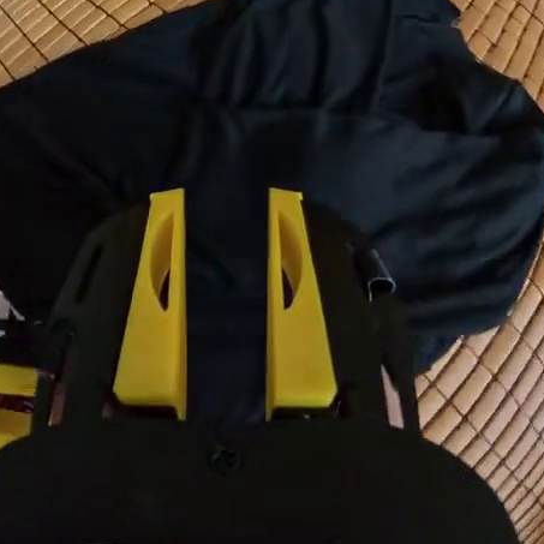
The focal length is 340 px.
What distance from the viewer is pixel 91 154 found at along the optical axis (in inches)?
8.93

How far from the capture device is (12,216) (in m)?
0.224

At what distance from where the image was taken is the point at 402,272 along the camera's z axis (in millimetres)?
224

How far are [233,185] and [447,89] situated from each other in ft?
0.672

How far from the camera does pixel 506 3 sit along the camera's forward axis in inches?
11.06

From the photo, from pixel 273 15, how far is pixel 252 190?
150 millimetres

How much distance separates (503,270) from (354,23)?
0.237m

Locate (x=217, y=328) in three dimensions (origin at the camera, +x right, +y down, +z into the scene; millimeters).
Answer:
(-36, 40, 232)

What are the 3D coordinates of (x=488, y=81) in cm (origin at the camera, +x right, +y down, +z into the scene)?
(19.8, -15.3, 23.3)

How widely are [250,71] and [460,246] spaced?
0.656ft

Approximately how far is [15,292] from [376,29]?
0.394 meters

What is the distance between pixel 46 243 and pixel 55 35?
22.5 centimetres

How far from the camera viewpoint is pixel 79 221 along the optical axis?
0.229 meters

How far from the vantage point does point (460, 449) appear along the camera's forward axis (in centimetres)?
24.1

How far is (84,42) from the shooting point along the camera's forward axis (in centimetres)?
24.3

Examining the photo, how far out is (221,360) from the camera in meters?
0.232

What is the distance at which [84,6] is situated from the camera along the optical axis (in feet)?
0.804

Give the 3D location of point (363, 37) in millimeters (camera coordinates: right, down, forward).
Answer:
(87, -197, 242)
